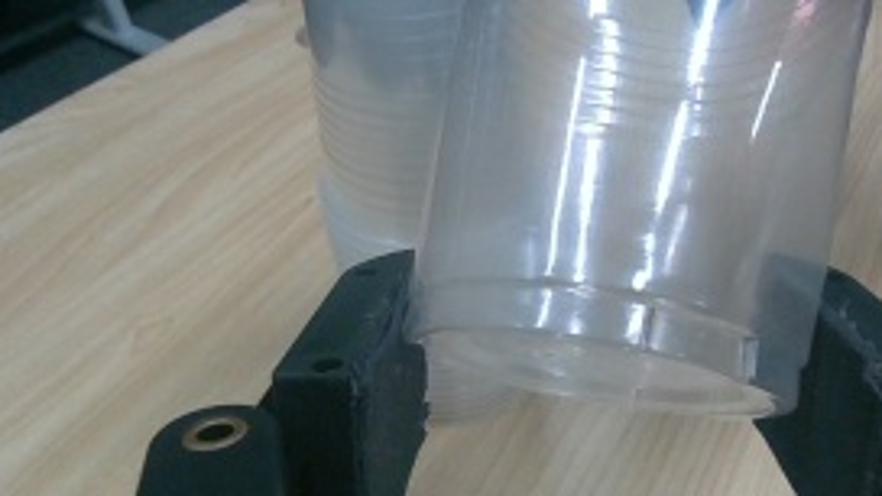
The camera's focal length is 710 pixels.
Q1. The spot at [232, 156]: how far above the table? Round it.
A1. ~0 inches.

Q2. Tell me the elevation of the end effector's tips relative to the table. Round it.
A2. ~6 inches.

